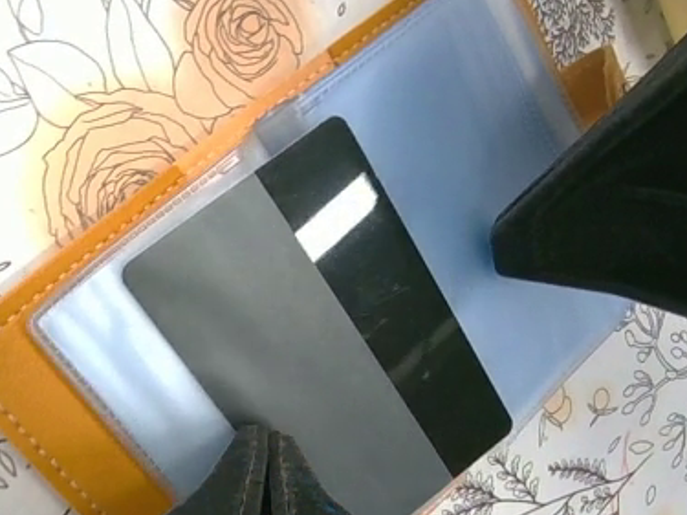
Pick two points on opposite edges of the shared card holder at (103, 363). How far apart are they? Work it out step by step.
Real span ~ 9.4 cm
Edges: (216, 131), (470, 458)
Span in pixels = sqrt((470 - 216)**2 + (458 - 131)**2) = 414 px
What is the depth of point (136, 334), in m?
0.137
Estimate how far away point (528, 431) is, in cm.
19.9
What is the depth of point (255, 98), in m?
0.153
